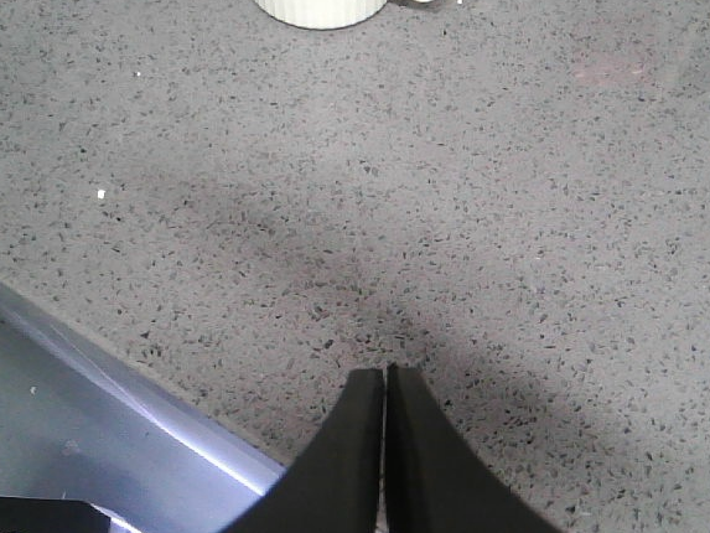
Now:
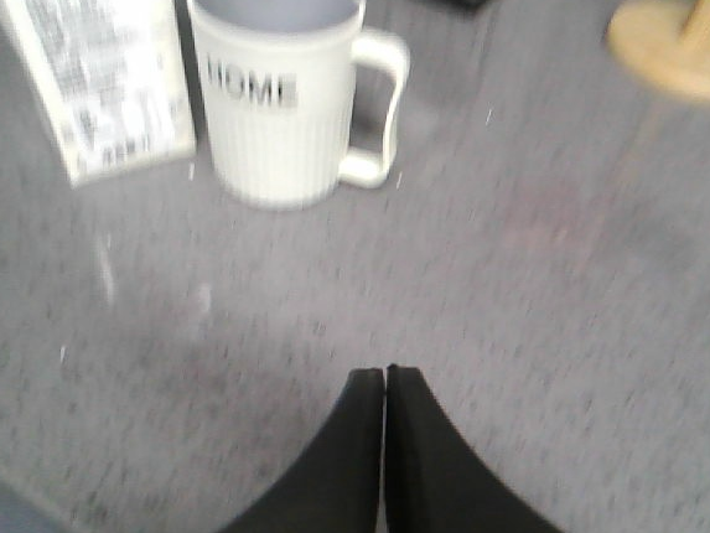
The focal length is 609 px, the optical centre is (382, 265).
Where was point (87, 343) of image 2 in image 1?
[126, 183]
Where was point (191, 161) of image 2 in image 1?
out of view
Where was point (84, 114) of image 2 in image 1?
out of view
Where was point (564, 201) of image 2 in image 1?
[653, 23]
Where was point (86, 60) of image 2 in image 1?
out of view
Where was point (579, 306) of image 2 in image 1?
[666, 143]
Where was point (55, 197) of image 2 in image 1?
[78, 25]
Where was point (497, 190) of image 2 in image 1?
[574, 11]
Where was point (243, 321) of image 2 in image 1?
[290, 160]
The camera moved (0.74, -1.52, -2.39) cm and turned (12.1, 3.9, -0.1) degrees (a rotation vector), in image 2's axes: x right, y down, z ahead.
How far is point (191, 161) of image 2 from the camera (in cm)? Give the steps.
Match in image 1: out of view, so can't triangulate
Depth by eye ~ 34.8 cm
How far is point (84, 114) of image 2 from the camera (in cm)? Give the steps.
Match in image 1: out of view, so can't triangulate
Depth by eye ~ 30.1 cm
